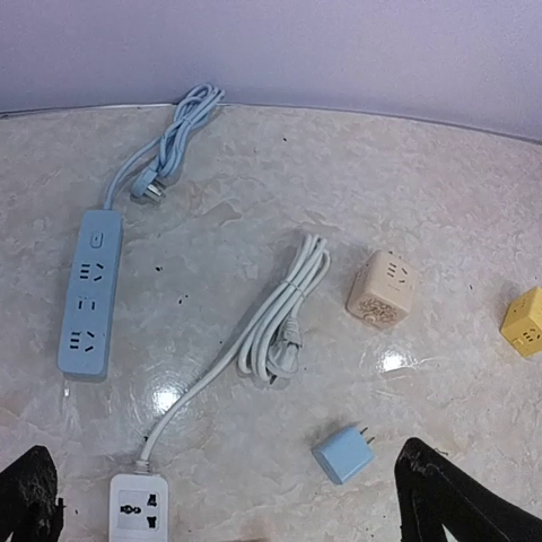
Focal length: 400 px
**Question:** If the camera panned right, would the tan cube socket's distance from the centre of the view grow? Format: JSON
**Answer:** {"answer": "no"}

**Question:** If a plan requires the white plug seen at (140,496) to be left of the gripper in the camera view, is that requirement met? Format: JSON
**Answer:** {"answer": "yes"}

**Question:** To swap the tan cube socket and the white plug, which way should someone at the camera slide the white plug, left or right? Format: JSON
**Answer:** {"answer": "right"}

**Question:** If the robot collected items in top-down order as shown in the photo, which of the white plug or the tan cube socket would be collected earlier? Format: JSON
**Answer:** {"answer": "the tan cube socket"}

